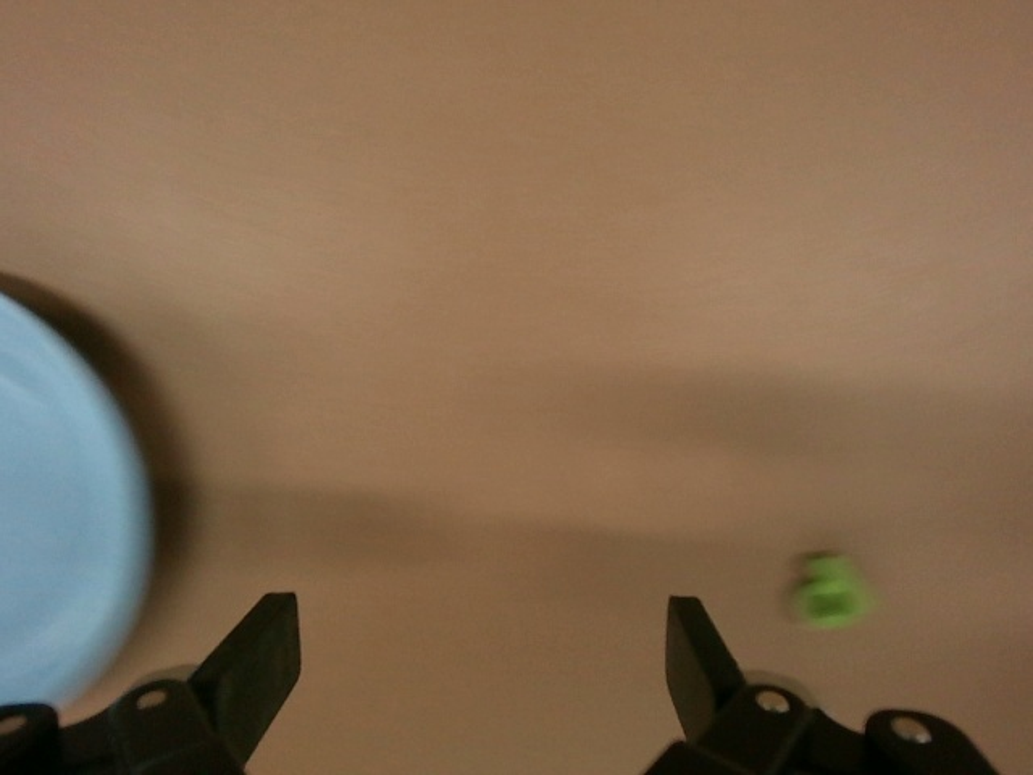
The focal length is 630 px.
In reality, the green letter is 3.5 cm wide.
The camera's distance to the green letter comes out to 27.7 cm.
